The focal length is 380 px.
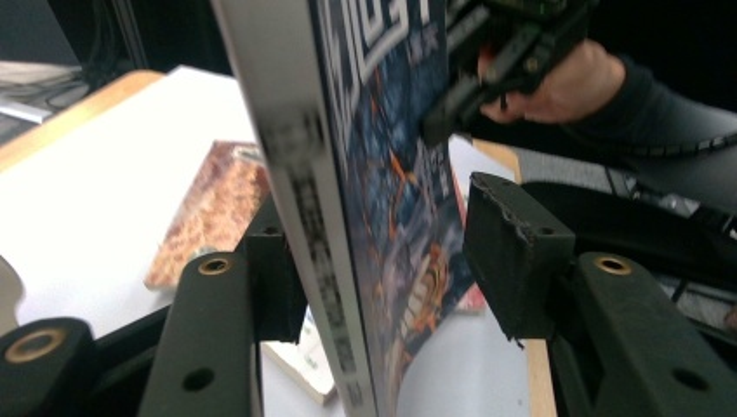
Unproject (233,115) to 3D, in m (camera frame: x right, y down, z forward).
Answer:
(-0.173, -0.120, 0.487)

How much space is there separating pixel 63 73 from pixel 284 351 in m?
2.168

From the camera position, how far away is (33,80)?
1.698 metres

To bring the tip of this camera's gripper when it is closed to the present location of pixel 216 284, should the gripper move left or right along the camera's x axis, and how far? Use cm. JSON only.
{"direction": "left", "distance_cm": 3.7}

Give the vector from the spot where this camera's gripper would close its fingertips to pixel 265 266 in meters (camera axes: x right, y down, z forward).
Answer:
(-0.032, 0.011, -0.032)

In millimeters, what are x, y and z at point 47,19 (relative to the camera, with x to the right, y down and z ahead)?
(-1191, -701, 1396)

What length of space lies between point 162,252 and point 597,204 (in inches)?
17.33

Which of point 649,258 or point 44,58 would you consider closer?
point 649,258

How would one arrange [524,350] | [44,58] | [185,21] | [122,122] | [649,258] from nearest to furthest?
[524,350] → [649,258] → [122,122] → [185,21] → [44,58]

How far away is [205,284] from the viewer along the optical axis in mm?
68

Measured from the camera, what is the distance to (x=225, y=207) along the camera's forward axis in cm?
33.2

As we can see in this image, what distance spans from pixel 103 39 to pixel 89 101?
4.291ft

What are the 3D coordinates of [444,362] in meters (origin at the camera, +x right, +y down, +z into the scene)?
(0.056, 0.113, 0.276)

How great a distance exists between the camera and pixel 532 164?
167.0 cm

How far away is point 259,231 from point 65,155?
43.7 cm

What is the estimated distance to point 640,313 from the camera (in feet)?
0.189

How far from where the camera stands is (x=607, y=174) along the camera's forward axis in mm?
1666

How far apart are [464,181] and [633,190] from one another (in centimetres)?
150.9

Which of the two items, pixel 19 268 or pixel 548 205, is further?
pixel 548 205

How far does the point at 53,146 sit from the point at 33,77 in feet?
6.061

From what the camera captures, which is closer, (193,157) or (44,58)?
(193,157)

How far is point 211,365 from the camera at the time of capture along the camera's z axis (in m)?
0.051

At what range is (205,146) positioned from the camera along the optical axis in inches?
17.00

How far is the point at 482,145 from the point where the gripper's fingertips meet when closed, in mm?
455

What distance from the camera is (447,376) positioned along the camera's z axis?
0.269m

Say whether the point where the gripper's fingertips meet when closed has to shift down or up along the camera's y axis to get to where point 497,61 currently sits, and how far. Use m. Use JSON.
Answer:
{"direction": "up", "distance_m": 0.086}

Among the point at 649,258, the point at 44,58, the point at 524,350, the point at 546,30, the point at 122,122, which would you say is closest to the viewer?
the point at 546,30
